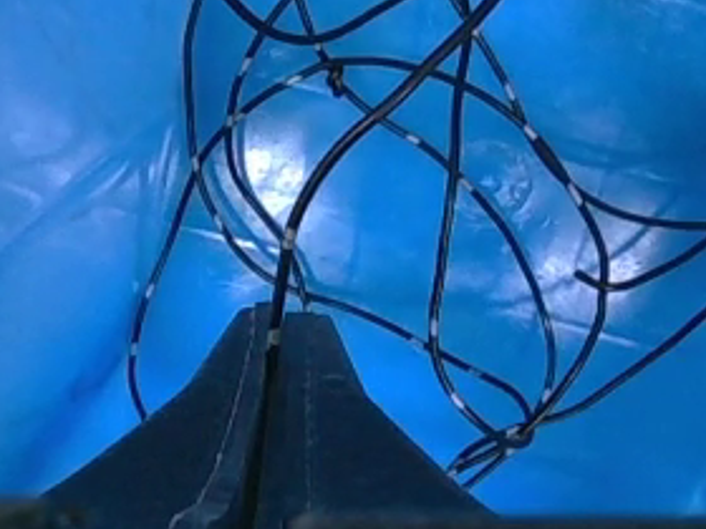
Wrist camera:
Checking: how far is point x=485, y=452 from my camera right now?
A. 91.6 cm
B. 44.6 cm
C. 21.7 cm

C.

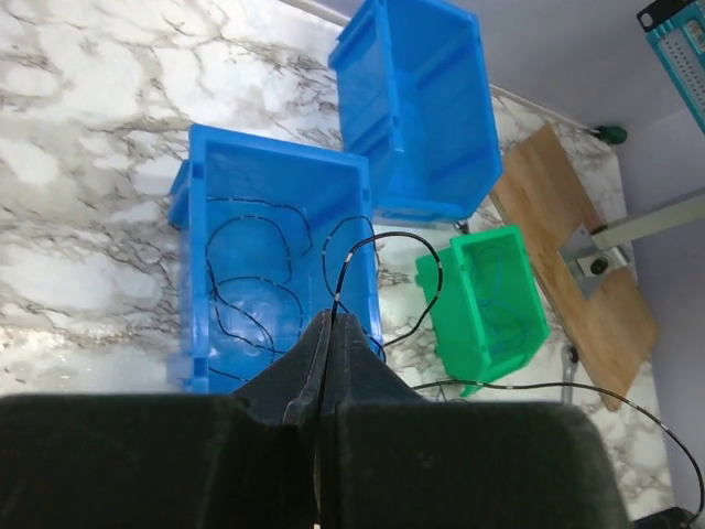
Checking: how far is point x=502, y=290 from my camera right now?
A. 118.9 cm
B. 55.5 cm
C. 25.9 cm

B.

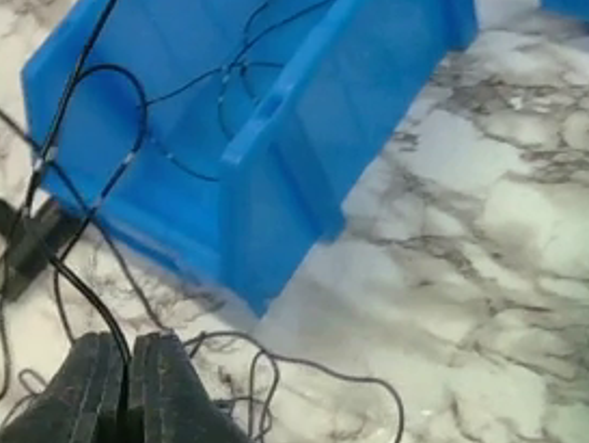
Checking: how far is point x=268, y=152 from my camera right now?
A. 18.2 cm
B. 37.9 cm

B.

